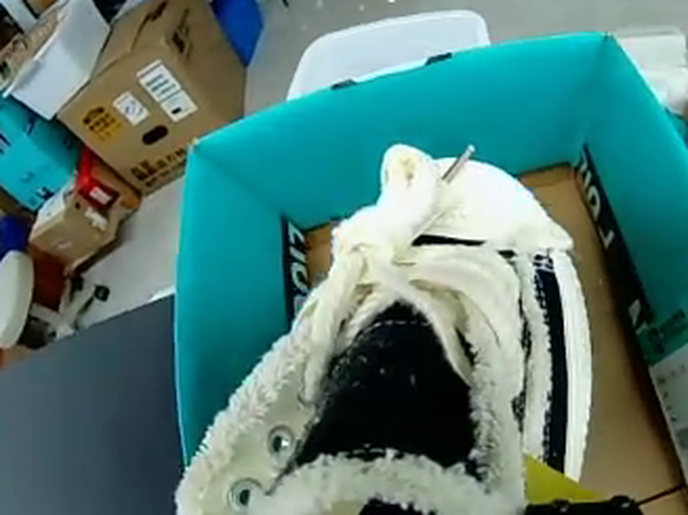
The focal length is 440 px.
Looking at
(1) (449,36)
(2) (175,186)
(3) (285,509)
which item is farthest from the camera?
(2) (175,186)

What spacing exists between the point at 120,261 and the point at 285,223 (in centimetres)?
155.3

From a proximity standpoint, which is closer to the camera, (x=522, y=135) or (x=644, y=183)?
(x=644, y=183)

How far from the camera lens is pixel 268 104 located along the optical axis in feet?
5.396

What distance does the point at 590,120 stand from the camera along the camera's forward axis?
21.8 centimetres

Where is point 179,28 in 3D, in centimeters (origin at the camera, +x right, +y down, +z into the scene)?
(-58.8, -71.4, 123.1)

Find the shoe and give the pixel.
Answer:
(426, 341)

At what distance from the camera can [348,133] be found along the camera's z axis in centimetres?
23.1

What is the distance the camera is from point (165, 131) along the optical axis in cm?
142.1

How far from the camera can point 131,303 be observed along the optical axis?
148.5 centimetres

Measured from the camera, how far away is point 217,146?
8.75 inches

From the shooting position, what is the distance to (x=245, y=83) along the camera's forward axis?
5.697 ft

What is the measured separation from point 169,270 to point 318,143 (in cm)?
138.2

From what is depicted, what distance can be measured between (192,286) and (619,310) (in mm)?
242

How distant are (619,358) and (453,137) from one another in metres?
0.167

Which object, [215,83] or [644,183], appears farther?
[215,83]

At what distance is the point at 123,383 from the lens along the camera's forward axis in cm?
37.5

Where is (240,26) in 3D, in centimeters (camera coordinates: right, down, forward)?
(-52.6, -98.6, 173.1)
